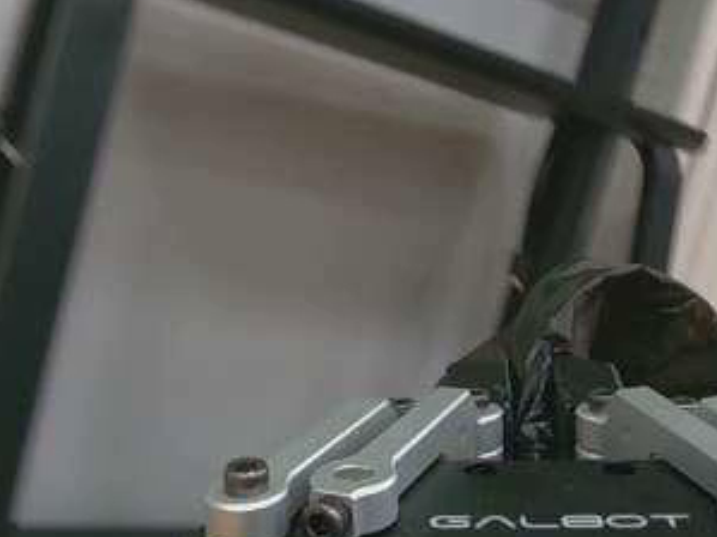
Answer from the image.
pixel (569,111) or pixel (468,288) farther away: Pixel (468,288).
range to pixel (516,276): 0.91m.
measured depth of pixel (284,415): 1.03m.
Euclidean distance pixel (516,276) to pixel (468,288): 0.17m.
pixel (444,113) ↔ pixel (284,415) distance: 0.36m.
point-to-point distance pixel (595,197)–pixel (569,111): 0.26m.
pixel (444,113) z distance from camera: 1.01m.
